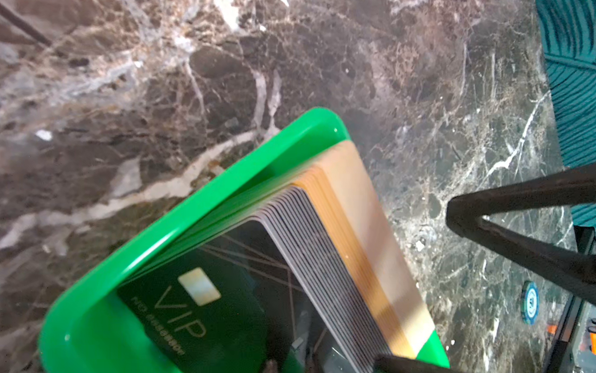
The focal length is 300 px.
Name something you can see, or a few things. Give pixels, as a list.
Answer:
- small green tray (91,362)

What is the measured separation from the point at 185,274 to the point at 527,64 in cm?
39.9

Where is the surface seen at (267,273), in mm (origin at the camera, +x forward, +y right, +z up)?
(83, -9, -23)

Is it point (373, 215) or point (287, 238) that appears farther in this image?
point (373, 215)

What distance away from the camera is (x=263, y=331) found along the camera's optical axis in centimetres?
8.8

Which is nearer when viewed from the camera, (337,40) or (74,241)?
(74,241)

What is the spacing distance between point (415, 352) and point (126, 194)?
4.73 inches

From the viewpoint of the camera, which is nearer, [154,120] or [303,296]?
[303,296]

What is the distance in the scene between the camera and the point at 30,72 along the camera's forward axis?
86 mm

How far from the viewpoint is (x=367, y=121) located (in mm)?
174

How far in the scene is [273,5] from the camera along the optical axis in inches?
5.50

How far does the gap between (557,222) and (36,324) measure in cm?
48.6

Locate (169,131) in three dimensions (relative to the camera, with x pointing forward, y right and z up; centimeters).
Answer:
(10.8, -4.7, 1.8)

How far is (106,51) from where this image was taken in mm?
98

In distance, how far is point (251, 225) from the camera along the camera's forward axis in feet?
0.26

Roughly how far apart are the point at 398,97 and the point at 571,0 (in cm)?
38.3

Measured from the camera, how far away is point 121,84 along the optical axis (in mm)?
100

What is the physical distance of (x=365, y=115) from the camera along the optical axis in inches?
6.81
